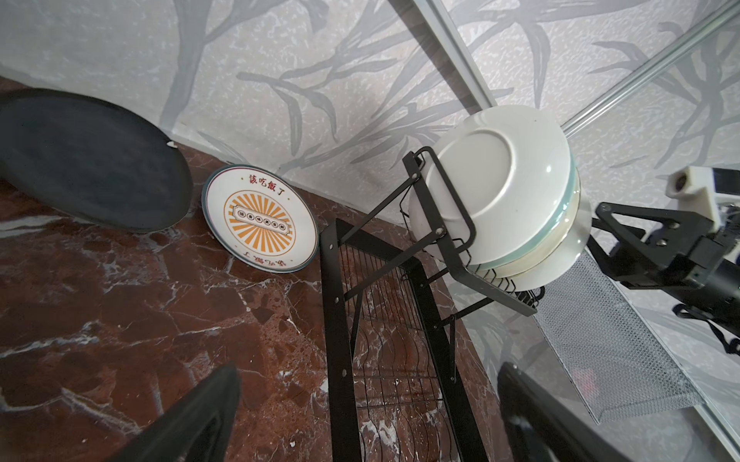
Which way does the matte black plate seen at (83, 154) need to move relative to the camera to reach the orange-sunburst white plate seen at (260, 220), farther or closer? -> farther
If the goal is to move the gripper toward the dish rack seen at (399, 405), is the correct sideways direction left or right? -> right
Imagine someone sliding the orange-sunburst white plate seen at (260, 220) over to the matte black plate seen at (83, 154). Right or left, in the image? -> left
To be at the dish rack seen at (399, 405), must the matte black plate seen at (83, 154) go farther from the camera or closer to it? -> farther
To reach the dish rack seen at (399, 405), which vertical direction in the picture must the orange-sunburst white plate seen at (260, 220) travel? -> down
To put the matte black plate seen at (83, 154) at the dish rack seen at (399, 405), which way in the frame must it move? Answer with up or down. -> down
